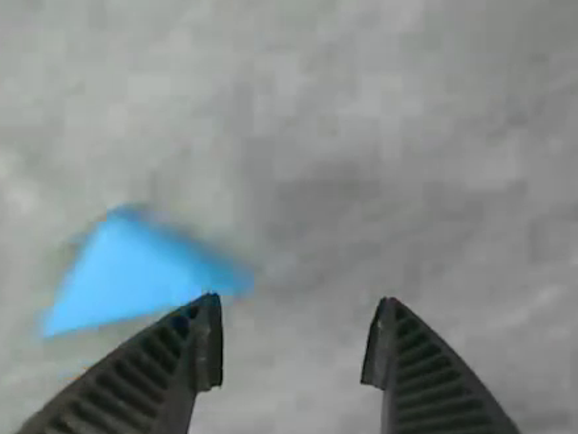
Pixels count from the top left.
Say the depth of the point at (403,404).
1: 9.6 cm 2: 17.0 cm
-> 1
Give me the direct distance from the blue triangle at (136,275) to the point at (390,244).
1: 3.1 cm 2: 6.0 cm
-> 2
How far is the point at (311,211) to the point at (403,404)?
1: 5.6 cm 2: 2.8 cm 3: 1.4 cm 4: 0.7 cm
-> 1
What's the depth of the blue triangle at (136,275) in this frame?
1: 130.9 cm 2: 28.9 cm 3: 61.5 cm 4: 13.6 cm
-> 4
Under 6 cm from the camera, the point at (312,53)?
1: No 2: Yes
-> 1
